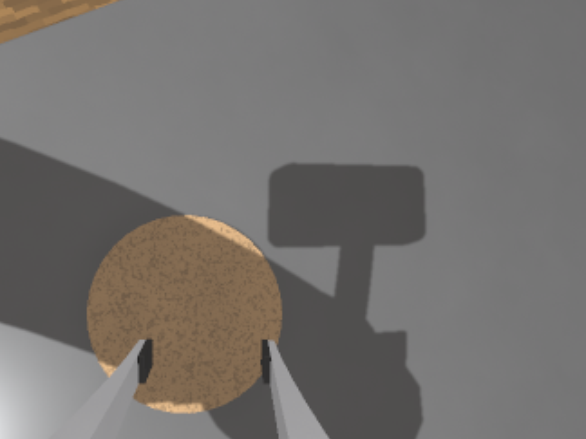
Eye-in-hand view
Operator: Estimate the gripper-frame move that brings the fingertips to the coaster at (185,311). No need to be exact.
Robot: left: 0.01 m / up: 0.00 m / forward: 0.03 m
Operator: How far forward until the jaws are level with the spot at pixel (451,275)? No need to be exact.
Robot: 0.08 m
Operator: Report the horizontal and vertical correction that brings the gripper in line with the spot at pixel (451,275). No need to be exact.
Robot: right: 0.13 m / up: 0.01 m
Operator: Is the spot at pixel (480,324) still farther away than 0.05 m along the line the tool tip is pointing?
Robot: yep
